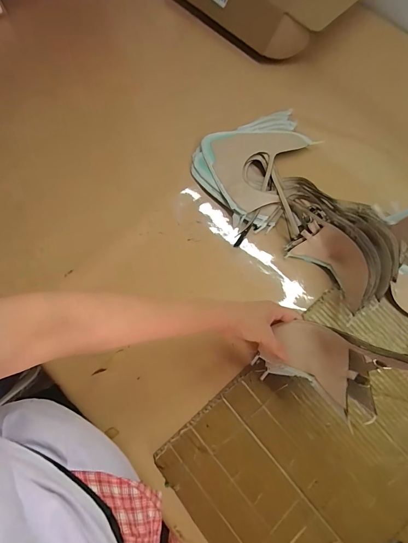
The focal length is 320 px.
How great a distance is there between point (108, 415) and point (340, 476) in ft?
1.14

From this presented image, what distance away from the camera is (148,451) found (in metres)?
0.46

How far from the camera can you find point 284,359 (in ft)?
1.48

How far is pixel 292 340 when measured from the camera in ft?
1.49

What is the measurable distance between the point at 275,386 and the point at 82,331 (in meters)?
0.31

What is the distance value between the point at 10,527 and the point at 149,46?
3.333ft

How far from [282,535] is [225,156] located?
61.2 centimetres

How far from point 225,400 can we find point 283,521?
0.17 metres

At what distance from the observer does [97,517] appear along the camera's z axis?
0.30m

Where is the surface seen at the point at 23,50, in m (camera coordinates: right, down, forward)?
(-0.450, -0.552, 0.791)

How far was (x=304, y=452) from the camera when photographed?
462mm

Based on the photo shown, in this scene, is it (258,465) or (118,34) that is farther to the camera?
(118,34)

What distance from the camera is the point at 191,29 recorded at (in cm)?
77.9

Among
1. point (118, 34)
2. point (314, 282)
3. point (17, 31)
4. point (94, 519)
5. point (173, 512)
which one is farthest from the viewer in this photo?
point (118, 34)

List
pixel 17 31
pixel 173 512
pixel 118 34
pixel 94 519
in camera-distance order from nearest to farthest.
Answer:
pixel 94 519
pixel 173 512
pixel 17 31
pixel 118 34

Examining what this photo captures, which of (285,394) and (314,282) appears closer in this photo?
(285,394)

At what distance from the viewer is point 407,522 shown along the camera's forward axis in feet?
1.41

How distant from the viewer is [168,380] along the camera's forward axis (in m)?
0.49

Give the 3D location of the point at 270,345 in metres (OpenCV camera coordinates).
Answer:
(0.091, 0.101, 0.432)

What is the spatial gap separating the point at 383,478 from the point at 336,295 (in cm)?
26.9

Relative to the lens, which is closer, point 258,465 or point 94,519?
point 94,519

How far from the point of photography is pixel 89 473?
33.0 centimetres

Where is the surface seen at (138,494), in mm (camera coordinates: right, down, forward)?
(-72, 247, 351)
